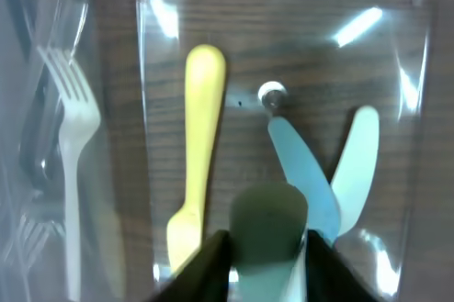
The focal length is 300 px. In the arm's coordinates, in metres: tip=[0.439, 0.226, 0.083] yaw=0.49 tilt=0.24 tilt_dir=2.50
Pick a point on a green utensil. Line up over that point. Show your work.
Green utensil: pixel (266, 220)
Where the gripper would land: (261, 246)
Gap right in the picture ≈ 0.002 m
Gap up in the picture ≈ 0.014 m
Picture right, in the arm's axes = (cos(yaw), sin(yaw)) = (cos(0.49), sin(0.49)) = (0.882, 0.471)
Picture up, in the arm's axes = (-sin(yaw), cos(yaw)) = (-0.471, 0.882)
Move = gap right * picture right + gap up * picture up = 0.002 * (0.882, 0.471) + 0.014 * (-0.471, 0.882) = (-0.005, 0.013) m
Target = tip + move = (0.439, 0.226) + (-0.005, 0.013) = (0.434, 0.239) m
Distance to move = sqrt((-0.005)^2 + 0.013^2) = 0.014 m
Lined up already (within 0.02 m)? 0.014 < 0.02, so yes
